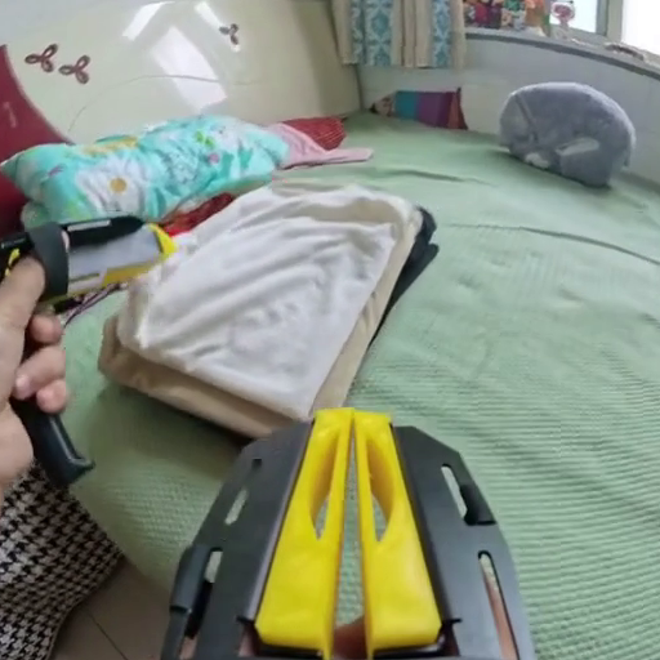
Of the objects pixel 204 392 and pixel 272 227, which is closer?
pixel 204 392

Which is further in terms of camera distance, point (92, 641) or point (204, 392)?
point (92, 641)

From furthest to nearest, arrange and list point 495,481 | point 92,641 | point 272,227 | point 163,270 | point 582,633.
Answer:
point 92,641 → point 272,227 → point 163,270 → point 495,481 → point 582,633

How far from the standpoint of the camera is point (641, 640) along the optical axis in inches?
5.09

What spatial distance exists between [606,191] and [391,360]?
1.079m

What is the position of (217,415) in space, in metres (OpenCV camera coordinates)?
(-0.106, 0.076, 0.320)

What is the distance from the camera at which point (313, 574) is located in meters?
0.060

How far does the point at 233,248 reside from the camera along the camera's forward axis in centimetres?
41.5

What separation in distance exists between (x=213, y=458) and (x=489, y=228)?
588 mm

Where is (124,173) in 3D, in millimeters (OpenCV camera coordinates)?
(-355, -291, 566)

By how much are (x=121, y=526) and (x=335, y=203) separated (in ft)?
1.502

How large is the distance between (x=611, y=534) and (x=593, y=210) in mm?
856

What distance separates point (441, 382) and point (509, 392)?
0.072 meters

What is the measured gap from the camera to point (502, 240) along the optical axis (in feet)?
1.915

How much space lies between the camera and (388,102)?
1.645 m

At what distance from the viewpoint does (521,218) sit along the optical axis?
670 millimetres

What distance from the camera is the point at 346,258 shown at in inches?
16.26

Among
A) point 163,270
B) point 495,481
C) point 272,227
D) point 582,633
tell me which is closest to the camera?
point 582,633

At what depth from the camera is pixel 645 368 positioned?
0.336 meters

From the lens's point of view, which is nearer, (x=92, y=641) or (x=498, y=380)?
(x=498, y=380)

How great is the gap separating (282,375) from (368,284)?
5.51 inches

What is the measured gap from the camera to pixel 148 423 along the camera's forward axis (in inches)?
14.92

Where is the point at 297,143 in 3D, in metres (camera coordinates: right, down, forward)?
(-0.111, -0.614, 1.134)
